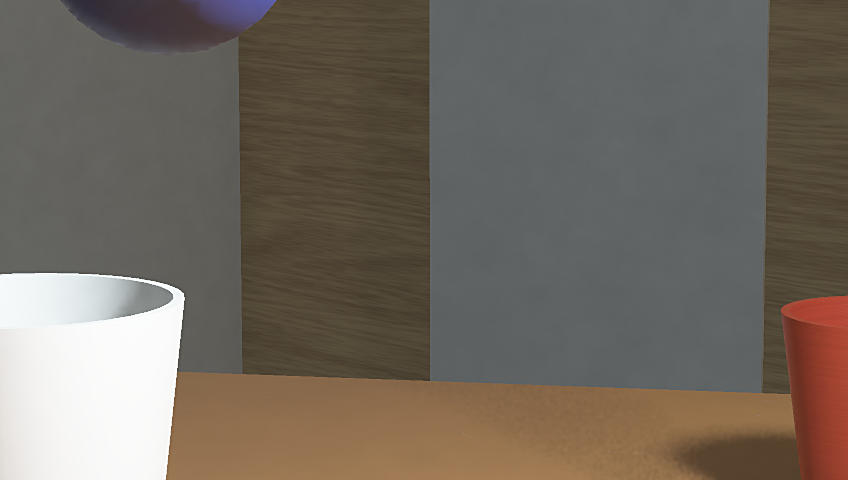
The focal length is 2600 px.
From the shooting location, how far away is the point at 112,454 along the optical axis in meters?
0.691

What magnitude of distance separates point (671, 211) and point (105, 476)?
2.441 m

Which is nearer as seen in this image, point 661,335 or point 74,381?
point 74,381

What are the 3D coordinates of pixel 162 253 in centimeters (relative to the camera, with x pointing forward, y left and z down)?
(468.0, 47.1, 2.4)

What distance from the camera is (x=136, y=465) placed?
699mm

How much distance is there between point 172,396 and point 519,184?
2.424m

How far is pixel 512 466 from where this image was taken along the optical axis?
1003mm

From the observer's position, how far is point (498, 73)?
311.4cm

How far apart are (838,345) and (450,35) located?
7.424ft

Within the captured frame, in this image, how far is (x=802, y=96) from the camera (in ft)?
12.677

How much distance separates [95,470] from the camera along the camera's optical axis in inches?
27.11

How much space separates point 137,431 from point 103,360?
2.6 centimetres

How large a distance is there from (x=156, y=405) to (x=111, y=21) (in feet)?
0.627

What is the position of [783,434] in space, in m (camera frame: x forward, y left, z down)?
(1.057, -0.146, 0.079)

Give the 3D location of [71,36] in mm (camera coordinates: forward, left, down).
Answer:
(4485, 608, -351)

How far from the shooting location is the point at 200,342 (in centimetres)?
476.6

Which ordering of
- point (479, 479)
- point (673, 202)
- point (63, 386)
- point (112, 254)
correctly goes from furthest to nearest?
1. point (112, 254)
2. point (673, 202)
3. point (479, 479)
4. point (63, 386)

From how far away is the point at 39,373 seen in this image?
0.675 metres

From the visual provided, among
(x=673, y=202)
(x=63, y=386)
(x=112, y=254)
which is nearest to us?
(x=63, y=386)

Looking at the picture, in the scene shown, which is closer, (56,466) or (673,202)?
(56,466)

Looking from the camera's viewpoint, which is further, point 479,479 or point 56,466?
point 479,479

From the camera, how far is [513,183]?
3.131 metres
